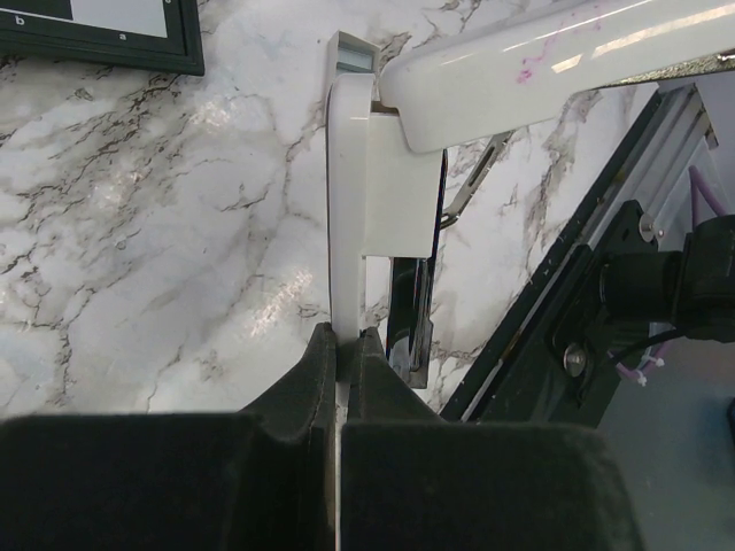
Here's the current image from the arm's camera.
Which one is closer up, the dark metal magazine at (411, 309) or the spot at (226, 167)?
the dark metal magazine at (411, 309)

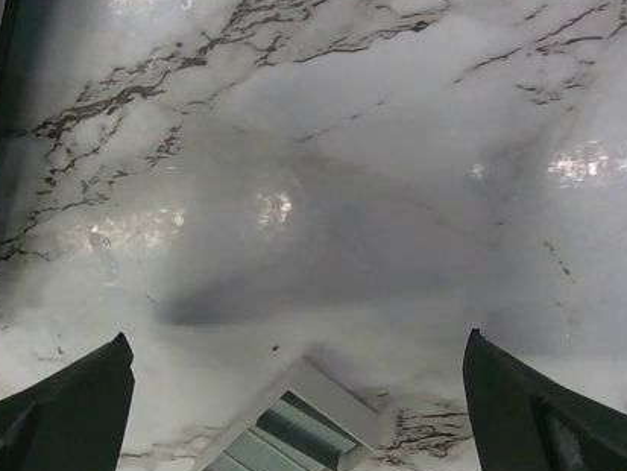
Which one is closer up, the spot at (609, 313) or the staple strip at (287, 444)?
the spot at (609, 313)

